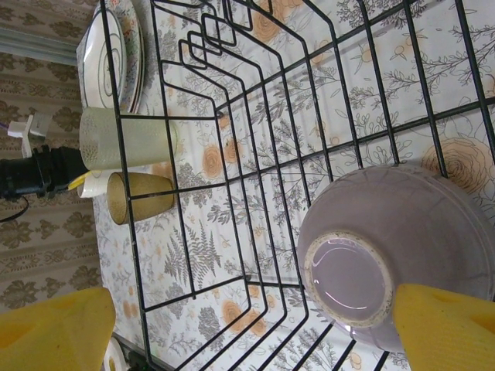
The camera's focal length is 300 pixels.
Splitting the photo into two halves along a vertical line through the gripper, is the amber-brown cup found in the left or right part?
left
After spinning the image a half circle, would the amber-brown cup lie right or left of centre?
right
